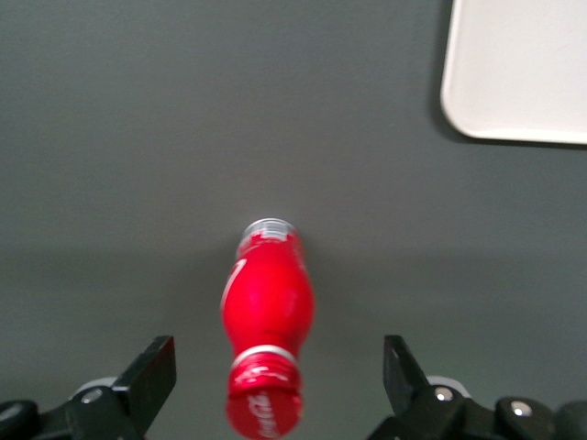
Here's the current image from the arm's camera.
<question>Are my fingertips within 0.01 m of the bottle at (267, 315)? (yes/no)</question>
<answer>no</answer>
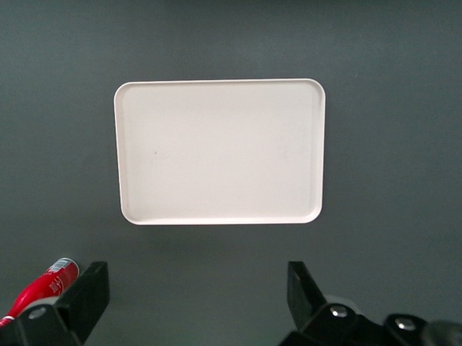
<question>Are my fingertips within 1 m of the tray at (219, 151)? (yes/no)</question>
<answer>yes</answer>
